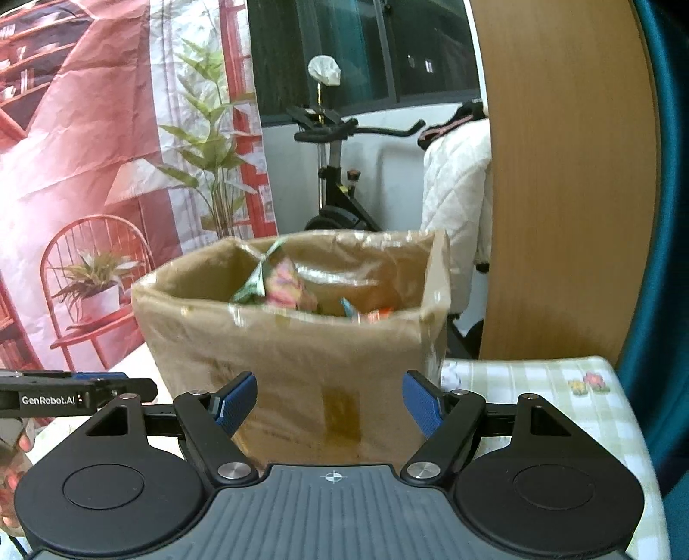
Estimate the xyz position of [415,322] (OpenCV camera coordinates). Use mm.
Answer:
(48, 13, 183)

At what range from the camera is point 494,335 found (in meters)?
0.636

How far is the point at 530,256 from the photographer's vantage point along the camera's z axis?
51.2 cm

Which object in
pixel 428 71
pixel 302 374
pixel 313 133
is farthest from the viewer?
pixel 428 71

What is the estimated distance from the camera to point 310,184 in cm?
169.0

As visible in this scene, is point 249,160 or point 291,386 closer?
point 291,386

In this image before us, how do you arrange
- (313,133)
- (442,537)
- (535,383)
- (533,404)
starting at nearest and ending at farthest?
(442,537) → (533,404) → (535,383) → (313,133)

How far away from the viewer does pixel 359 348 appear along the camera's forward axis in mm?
192

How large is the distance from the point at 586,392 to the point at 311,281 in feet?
1.459

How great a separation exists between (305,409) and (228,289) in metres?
0.254

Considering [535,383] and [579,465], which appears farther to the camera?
[535,383]

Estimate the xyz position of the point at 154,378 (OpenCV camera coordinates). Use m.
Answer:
(-0.333, 0.146, 0.527)

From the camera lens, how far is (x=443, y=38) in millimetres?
998

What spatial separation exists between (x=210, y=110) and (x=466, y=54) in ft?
3.466

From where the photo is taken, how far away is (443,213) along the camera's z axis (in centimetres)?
75.0

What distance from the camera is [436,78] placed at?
113.3cm

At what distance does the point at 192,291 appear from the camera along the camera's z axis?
37.5cm

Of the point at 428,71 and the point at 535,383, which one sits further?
the point at 428,71

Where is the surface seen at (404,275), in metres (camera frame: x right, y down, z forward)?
(0.084, -0.029, 0.371)

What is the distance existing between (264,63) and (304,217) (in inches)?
37.11

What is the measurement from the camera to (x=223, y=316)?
0.226 m

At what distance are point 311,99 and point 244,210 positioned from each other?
3.185ft

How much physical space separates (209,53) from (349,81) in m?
0.911
